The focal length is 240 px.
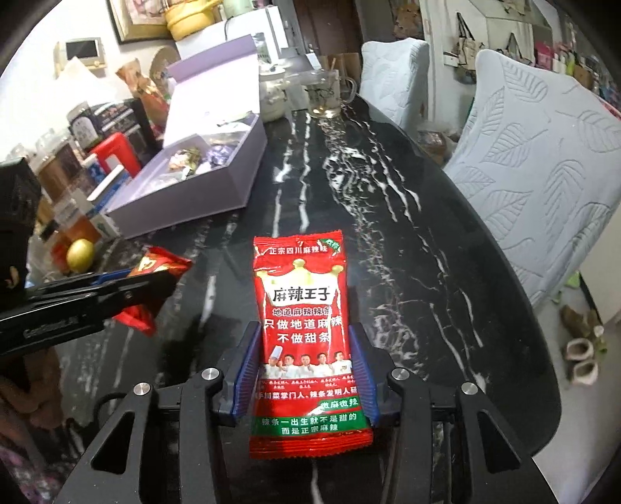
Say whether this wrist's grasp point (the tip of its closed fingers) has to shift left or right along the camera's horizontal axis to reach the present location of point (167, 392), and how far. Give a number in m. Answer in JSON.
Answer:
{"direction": "left", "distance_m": 0.052}

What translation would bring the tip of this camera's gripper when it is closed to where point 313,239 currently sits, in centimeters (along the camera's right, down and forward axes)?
(0.4, -5.3, 2.5)

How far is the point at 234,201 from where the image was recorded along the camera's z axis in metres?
0.266

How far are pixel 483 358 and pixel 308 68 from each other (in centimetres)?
64.4

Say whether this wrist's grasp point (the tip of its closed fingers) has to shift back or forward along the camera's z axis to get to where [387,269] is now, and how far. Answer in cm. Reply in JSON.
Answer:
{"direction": "forward", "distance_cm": 5.0}

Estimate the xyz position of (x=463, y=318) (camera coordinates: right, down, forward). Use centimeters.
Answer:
(11.1, 3.8, 13.9)

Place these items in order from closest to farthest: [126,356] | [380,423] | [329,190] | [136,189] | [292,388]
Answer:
[380,423] → [292,388] → [126,356] → [329,190] → [136,189]

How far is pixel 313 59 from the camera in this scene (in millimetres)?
541

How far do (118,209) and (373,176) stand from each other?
0.349 metres

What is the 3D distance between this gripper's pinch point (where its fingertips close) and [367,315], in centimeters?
5.1

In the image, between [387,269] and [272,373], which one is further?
[387,269]

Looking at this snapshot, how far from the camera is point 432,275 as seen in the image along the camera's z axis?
0.547 feet

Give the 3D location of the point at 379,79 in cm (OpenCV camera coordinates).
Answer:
(25.4, -64.2, 61.8)

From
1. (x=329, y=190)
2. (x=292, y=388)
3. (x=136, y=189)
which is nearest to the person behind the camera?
(x=292, y=388)

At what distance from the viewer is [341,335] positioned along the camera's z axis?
0.114 metres

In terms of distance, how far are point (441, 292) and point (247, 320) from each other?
0.486 feet

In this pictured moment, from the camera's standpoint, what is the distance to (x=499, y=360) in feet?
0.369

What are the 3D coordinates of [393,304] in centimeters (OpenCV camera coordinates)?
(6.2, 2.8, 16.0)

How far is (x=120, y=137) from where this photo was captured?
1.066 feet

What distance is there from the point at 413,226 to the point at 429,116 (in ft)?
6.723

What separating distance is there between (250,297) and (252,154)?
22.4 centimetres

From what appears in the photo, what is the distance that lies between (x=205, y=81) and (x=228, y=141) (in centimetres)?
23.7

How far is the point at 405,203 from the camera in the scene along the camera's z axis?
225 millimetres

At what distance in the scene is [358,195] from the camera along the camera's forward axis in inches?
9.67

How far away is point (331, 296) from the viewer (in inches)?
5.07

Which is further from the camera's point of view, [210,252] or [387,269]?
[210,252]
